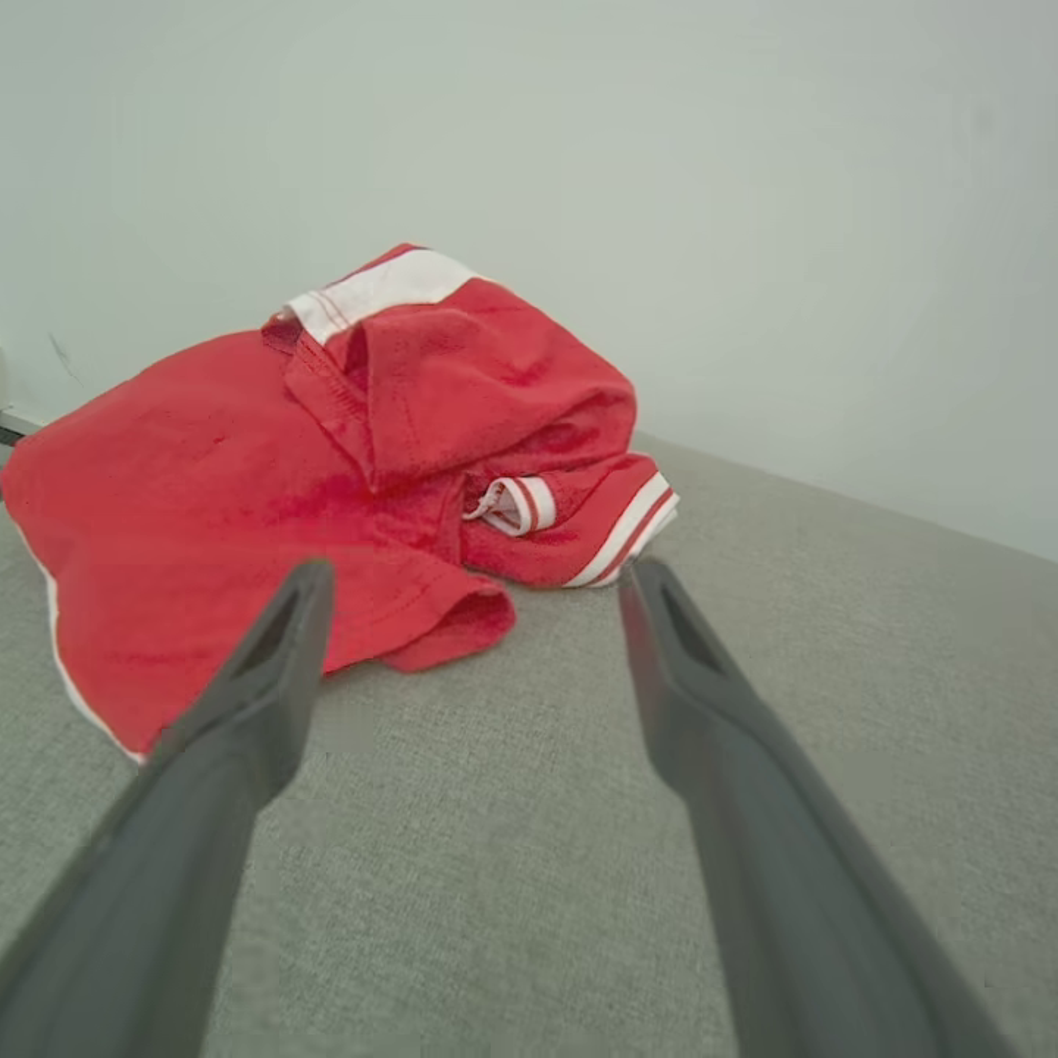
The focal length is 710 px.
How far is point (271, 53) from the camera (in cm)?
64.2
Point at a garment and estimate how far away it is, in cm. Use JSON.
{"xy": [385, 435], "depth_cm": 27.2}
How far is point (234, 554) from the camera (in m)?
0.26
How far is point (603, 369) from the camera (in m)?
0.35
